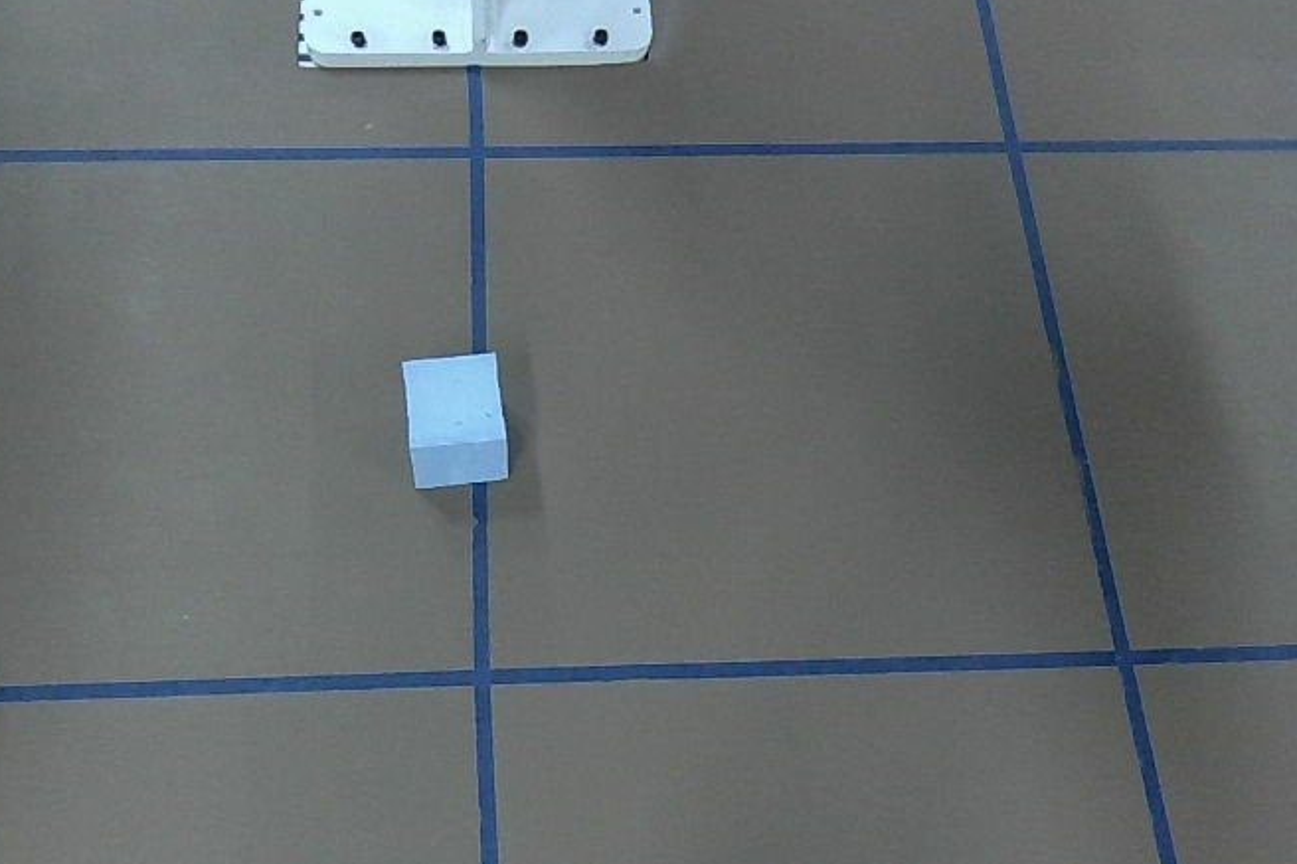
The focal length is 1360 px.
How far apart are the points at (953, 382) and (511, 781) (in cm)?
40.7
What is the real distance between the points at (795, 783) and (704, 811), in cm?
5.8
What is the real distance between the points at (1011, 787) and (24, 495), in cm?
64.0
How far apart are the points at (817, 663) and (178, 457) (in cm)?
42.9
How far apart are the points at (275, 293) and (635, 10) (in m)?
0.358
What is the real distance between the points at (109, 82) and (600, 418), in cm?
45.3
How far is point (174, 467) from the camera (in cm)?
88.2
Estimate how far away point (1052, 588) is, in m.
0.877
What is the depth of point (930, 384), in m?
0.933
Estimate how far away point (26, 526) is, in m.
0.856
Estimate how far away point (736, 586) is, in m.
0.868
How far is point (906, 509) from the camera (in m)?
0.890
